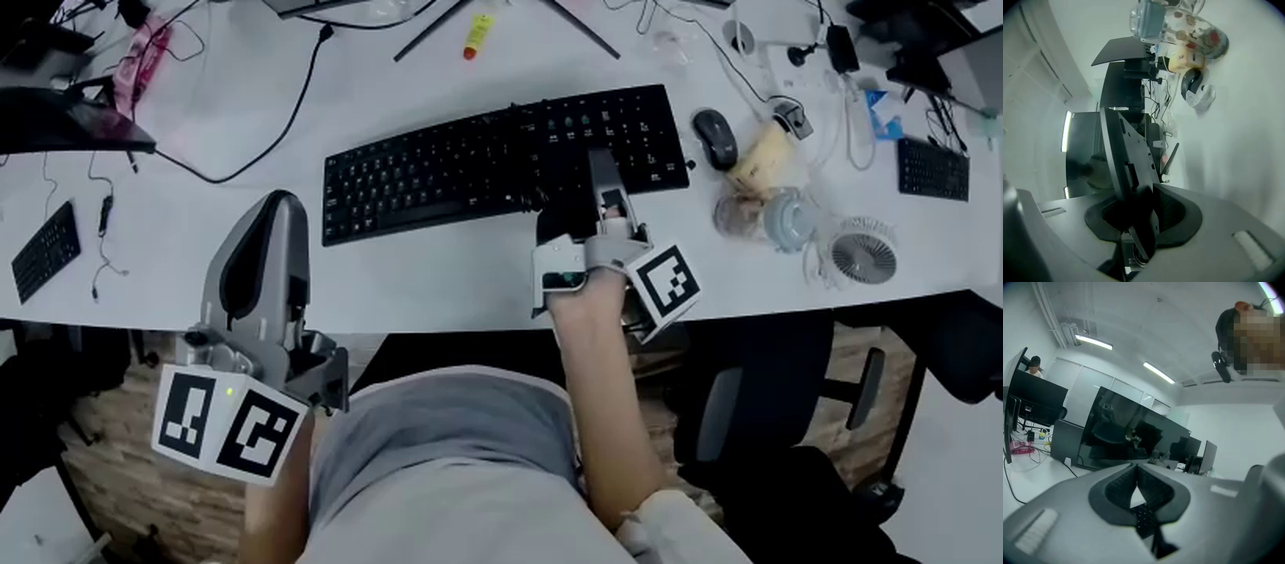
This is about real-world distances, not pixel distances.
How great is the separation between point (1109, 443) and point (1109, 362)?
3492 mm

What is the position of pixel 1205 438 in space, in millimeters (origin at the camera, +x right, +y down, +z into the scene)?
(1988, 500, 2375)

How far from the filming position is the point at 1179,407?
3.751m

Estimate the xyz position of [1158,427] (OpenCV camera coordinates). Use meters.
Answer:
(0.077, 0.022, 0.433)

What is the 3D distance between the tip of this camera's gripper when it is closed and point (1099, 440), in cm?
27.1

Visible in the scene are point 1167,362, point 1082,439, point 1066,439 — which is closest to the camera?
point 1082,439

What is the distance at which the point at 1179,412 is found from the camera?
143.46 inches

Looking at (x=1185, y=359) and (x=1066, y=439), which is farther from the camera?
(x=1185, y=359)

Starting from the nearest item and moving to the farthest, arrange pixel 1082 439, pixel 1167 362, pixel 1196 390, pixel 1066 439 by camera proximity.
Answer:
pixel 1082 439
pixel 1066 439
pixel 1167 362
pixel 1196 390

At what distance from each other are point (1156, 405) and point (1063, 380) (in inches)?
149.76

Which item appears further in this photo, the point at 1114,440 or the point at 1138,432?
the point at 1138,432

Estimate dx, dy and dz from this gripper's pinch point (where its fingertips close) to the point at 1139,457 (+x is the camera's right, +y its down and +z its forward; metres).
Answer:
(-0.015, 0.120, 0.295)

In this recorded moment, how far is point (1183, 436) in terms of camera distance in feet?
1.768

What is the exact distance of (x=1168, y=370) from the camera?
311.3 cm

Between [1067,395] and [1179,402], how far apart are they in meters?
4.685

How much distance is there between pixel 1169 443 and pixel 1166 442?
0.026 m

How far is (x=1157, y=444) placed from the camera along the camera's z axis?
44.3 cm

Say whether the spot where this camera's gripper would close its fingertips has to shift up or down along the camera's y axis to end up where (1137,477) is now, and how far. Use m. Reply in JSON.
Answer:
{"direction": "down", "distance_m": 0.022}

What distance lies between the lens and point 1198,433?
2629 millimetres

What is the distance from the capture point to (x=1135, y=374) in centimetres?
306.4

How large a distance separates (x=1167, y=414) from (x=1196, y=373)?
222.2cm

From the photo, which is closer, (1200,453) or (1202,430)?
(1200,453)

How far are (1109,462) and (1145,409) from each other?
0.303m

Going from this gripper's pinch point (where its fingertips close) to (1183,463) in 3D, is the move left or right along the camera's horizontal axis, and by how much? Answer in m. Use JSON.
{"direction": "right", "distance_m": 0.574}

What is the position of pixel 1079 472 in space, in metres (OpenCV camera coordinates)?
(-0.364, 0.290, 0.354)

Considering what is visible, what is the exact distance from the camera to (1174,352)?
7.197 feet

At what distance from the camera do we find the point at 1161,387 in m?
3.626
